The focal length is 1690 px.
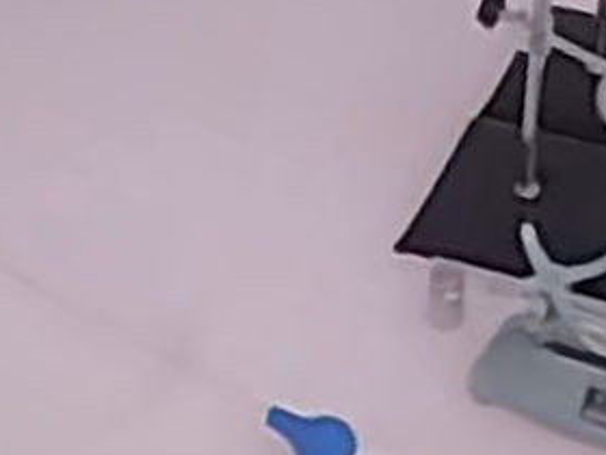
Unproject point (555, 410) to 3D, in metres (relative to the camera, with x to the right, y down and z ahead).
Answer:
(0.140, 0.102, 0.933)

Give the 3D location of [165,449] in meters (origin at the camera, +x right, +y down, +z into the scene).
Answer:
(-0.076, 0.124, 0.957)

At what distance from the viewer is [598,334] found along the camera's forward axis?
0.911 metres

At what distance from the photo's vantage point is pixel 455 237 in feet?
3.421

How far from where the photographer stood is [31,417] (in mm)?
976

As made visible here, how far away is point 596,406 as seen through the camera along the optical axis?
36.37 inches

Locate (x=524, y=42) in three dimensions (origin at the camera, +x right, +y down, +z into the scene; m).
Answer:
(0.128, -0.107, 0.970)

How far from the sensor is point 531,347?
3.008ft

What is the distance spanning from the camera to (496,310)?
970 millimetres

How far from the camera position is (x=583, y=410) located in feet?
3.042

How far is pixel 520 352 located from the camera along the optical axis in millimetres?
922

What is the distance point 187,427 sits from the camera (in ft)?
3.146
